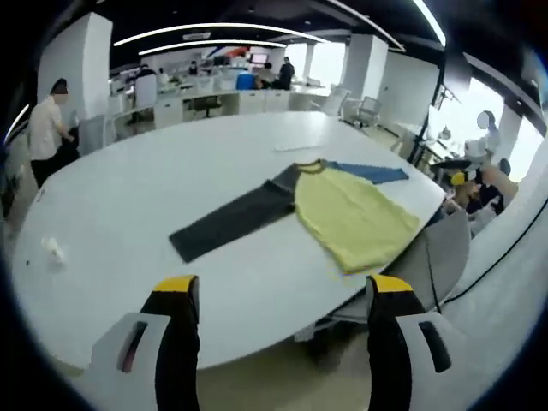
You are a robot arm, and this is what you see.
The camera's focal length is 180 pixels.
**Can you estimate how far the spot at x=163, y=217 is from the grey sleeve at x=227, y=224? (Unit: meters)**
Around 0.179 m.

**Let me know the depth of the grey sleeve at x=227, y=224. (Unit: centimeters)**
Around 40.4 cm.

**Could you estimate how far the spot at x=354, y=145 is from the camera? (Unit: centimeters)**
Around 89.4 cm.

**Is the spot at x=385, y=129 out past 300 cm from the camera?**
Yes.

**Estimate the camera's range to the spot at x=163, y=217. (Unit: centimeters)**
Around 39.3 cm.

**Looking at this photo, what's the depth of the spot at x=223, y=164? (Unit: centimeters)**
Around 60.2 cm.

